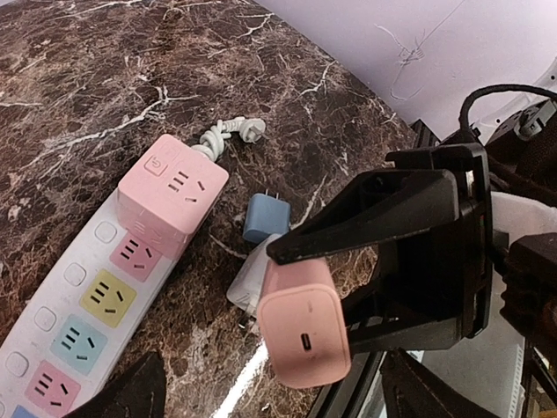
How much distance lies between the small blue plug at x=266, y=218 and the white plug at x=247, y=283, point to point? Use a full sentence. In the real scene, the small blue plug at x=266, y=218 and the white plug at x=247, y=283 are separated by 82 mm, point to point.
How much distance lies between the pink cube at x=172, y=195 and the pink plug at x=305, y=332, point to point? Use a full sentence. In the real scene, the pink cube at x=172, y=195 and the pink plug at x=305, y=332 are separated by 131 mm, point to point.
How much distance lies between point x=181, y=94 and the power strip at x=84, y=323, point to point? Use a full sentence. In the real scene, point x=181, y=94 and the power strip at x=84, y=323 are separated by 283 mm, point to point.
